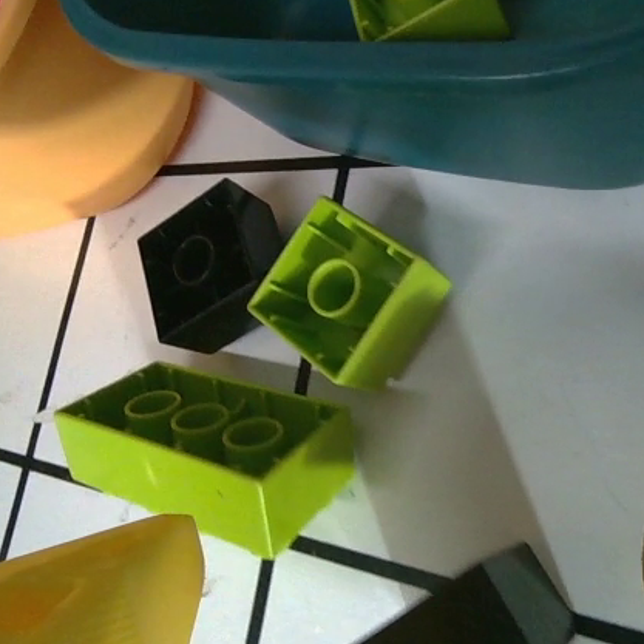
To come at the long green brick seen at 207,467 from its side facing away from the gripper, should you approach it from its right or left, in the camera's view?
left
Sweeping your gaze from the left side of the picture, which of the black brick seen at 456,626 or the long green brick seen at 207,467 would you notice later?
the black brick
